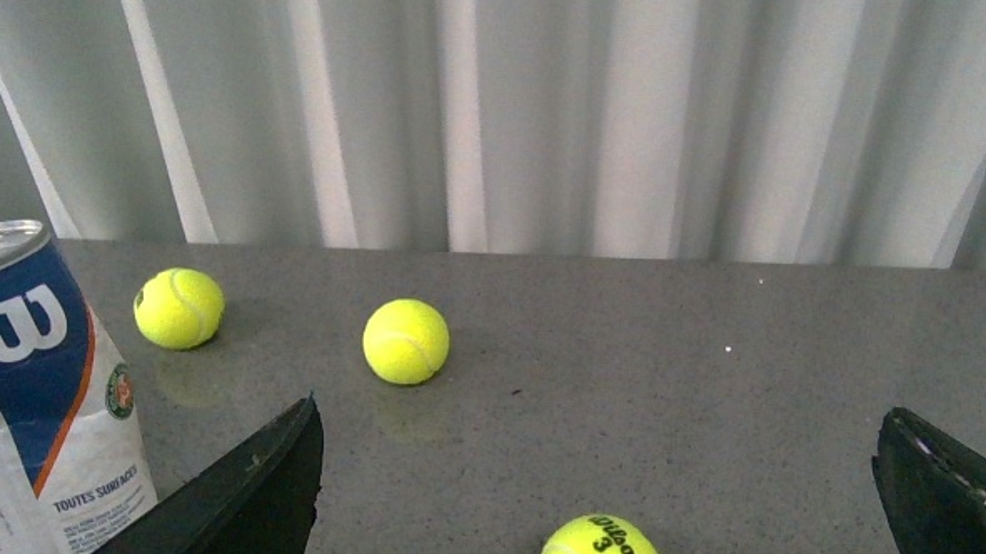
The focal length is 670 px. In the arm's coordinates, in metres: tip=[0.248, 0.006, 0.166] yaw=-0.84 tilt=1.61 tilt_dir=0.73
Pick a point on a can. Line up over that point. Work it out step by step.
Can: pixel (75, 481)
Spot straight below the gripper: below the picture
Error right in the picture ~ -0.210 m
Error up in the picture ~ 0.132 m
Picture right, in the arm's axes = (cos(yaw), sin(yaw)) = (cos(-0.84), sin(-0.84)) = (0.667, -0.745)
Picture up, in the arm's axes = (-sin(yaw), cos(yaw)) = (0.745, 0.667)
Move = error right * picture right + error up * picture up = -0.210 * (0.667, -0.745) + 0.132 * (0.745, 0.667) = (-0.042, 0.244) m
Goal = tip + move = (0.248, 0.006) + (-0.042, 0.244) = (0.206, 0.250) m
Length of the move = sqrt((-0.042)**2 + 0.244**2) = 0.248 m
Lined up before moving (within 0.02 m)? 0.248 >= 0.02, so no
